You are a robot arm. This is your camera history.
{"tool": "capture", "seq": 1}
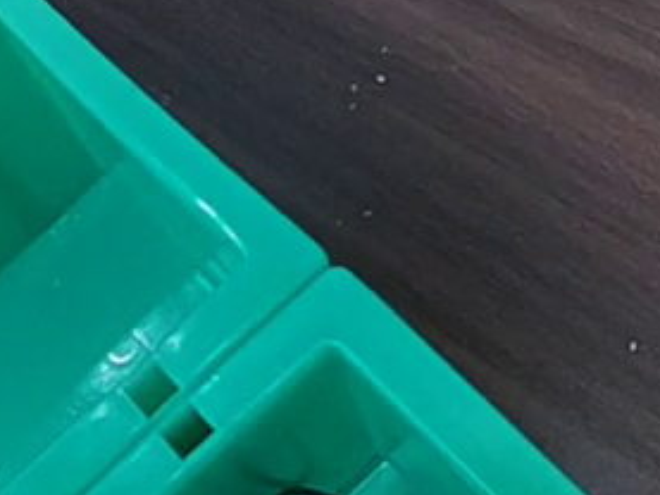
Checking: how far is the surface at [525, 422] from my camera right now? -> 18.8 cm.
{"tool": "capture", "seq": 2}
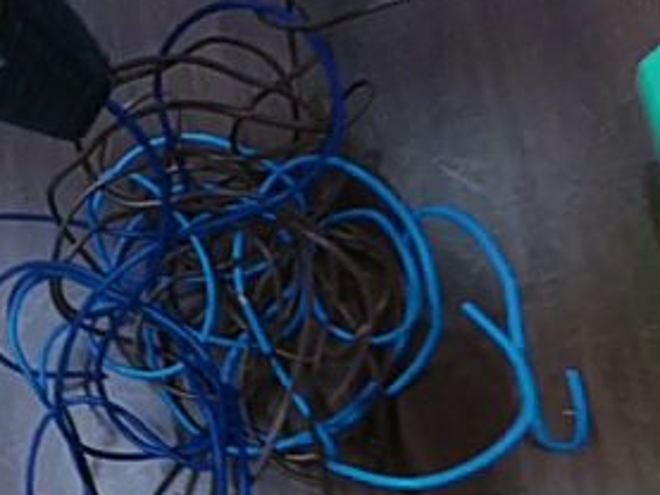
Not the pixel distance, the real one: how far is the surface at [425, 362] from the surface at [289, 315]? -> 3.7 cm.
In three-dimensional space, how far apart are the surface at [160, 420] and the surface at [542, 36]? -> 15.5 cm.
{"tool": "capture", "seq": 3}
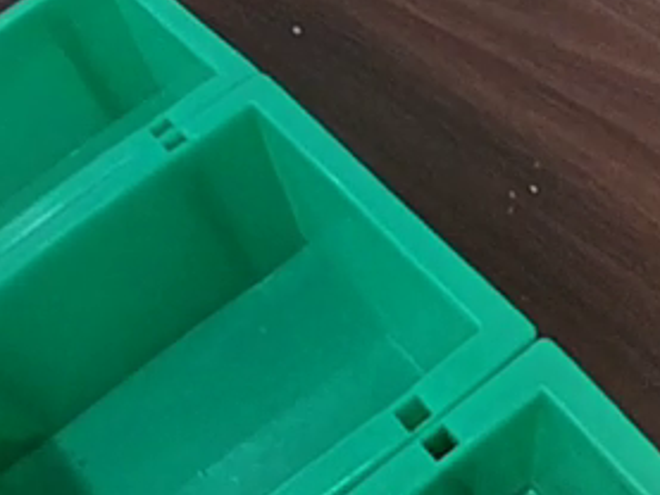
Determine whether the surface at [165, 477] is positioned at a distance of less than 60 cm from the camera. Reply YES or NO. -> YES.
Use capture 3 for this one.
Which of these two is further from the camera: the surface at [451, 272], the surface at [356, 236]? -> The surface at [356, 236].
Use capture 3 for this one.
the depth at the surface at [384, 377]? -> 26.4 cm.
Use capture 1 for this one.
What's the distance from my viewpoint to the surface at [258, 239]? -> 13.1 cm.
